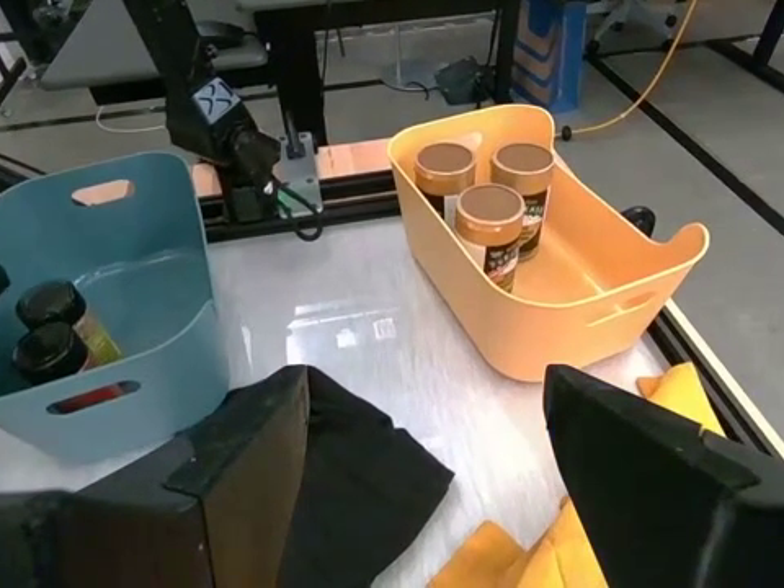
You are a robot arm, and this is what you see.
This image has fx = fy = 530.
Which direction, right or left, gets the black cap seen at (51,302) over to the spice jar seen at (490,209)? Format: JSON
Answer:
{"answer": "right"}
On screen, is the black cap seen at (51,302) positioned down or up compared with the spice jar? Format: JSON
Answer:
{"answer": "down"}
